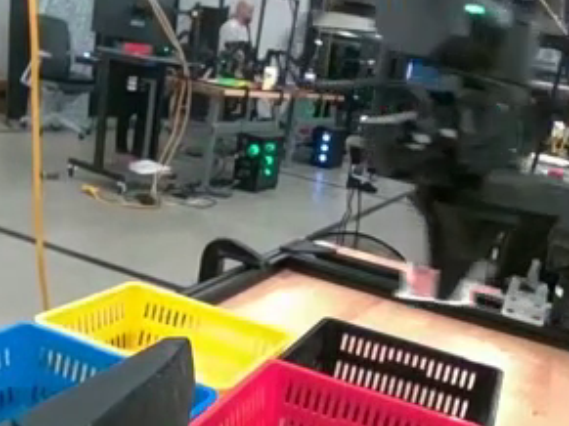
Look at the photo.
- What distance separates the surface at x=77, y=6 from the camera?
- Looks like 4.66 metres.
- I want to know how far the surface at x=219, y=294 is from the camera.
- The camera is 0.68 metres from the surface at x=219, y=294.
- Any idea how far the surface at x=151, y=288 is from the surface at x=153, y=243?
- That's roughly 2.70 metres.
